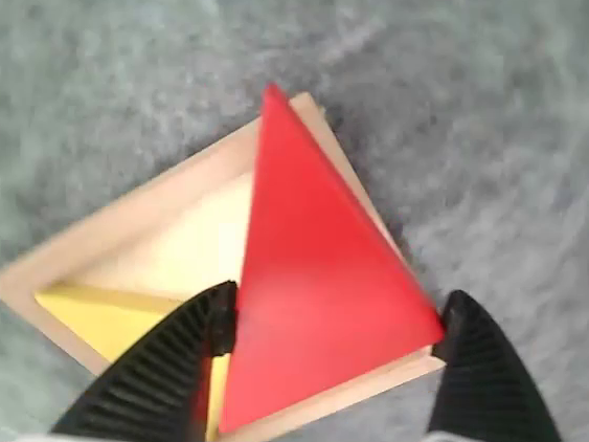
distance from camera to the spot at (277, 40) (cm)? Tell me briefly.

Estimated at 13.1 cm.

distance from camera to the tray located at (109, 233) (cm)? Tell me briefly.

Estimated at 15.3 cm.

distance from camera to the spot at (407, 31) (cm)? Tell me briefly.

Estimated at 13.0 cm.

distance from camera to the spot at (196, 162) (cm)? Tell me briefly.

Estimated at 14.1 cm.

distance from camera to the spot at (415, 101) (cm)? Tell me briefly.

Estimated at 14.0 cm.

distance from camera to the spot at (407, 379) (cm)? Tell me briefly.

Estimated at 18.8 cm.

